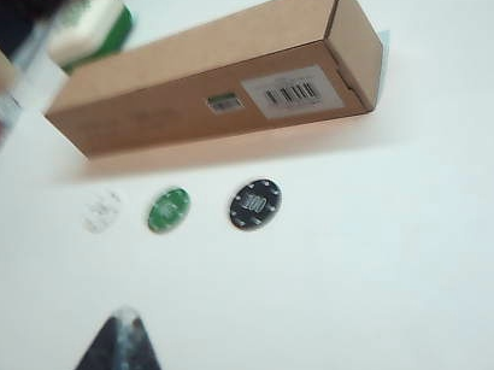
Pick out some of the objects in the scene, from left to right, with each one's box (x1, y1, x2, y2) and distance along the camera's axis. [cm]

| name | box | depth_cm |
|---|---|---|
| white poker chip | [83, 190, 123, 234] | 46.3 |
| green poker chip | [147, 188, 190, 234] | 40.8 |
| black poker chip | [229, 180, 281, 230] | 35.9 |

